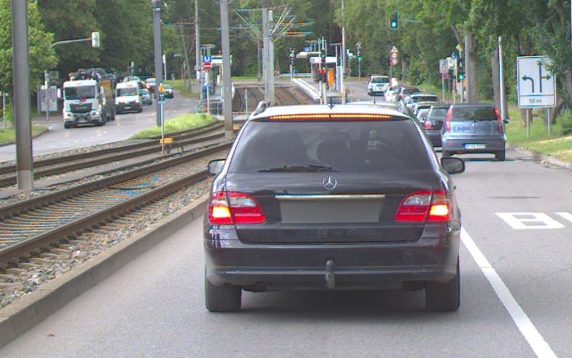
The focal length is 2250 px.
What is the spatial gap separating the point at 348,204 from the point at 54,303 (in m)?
2.39

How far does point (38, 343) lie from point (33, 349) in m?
0.26

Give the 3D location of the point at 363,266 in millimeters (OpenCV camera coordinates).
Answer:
(498, 558, 14515)

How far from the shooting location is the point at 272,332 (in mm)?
15088

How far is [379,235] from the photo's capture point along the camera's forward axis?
14.5 metres

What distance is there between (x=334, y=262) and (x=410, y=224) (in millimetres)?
550

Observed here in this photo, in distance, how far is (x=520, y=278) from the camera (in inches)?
763

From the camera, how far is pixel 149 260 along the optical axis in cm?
2119

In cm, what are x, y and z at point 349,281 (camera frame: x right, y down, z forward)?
(41, 65, 1447)

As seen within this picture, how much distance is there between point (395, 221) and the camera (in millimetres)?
14463

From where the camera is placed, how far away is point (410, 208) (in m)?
14.4

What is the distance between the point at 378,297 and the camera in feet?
47.8

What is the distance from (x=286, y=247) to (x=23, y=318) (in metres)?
1.78

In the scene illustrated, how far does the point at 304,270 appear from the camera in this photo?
14.4 m

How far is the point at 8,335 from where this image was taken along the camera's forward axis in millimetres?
13574

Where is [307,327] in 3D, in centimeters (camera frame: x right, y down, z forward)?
(15, 101, 1555)
